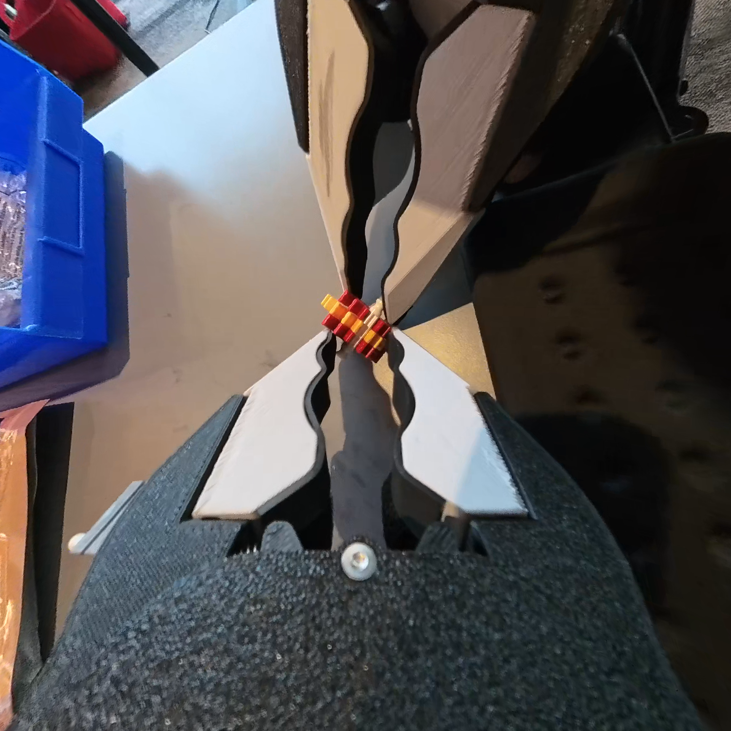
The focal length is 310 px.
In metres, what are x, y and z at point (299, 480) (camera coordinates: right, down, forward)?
(-0.015, 0.026, 0.068)

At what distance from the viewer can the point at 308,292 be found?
0.18 metres

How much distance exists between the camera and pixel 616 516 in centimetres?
9.9

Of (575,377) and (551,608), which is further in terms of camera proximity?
(575,377)

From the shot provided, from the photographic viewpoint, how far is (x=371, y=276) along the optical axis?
0.540 feet

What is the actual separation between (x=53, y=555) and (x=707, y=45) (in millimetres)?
1483

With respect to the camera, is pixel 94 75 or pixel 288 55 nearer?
pixel 288 55

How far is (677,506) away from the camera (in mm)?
95

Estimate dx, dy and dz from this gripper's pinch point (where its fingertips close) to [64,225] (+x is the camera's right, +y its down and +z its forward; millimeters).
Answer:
(-204, -79, 56)

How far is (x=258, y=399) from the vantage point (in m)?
0.09

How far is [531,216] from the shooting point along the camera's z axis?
0.12 metres

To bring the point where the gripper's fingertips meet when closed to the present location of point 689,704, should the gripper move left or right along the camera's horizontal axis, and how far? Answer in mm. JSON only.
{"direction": "right", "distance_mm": 43}

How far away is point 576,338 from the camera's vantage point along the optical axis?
11.1 centimetres

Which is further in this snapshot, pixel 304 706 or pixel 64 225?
pixel 64 225

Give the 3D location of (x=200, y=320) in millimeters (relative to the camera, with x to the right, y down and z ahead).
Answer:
(-110, -30, 204)

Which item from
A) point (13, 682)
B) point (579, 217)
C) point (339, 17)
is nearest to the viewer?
point (339, 17)

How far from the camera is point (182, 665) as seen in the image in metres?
0.04

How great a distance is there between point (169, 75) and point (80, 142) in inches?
3.62

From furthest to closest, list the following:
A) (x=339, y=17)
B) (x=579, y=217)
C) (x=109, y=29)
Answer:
(x=109, y=29)
(x=579, y=217)
(x=339, y=17)

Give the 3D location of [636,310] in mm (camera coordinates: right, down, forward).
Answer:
(93, -19, 106)

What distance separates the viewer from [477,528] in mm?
60

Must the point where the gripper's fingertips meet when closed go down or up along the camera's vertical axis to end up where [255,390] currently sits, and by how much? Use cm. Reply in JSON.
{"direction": "down", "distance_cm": 2.3}

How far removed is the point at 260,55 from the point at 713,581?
0.36 meters

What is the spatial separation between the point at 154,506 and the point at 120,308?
0.770 ft

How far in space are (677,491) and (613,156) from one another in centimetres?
13.0

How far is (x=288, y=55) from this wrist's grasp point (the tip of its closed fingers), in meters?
0.10

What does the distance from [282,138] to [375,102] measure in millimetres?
134
